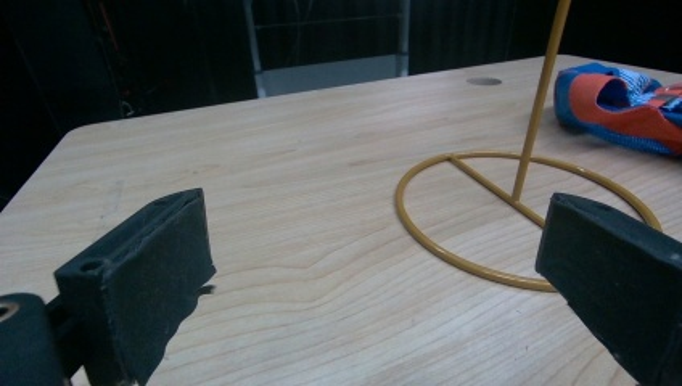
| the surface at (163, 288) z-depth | 6.9 cm |
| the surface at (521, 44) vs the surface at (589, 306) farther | the surface at (521, 44) |
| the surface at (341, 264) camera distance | 20.1 cm |
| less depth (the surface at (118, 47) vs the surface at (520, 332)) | the surface at (520, 332) |
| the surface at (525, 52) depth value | 143.7 cm |
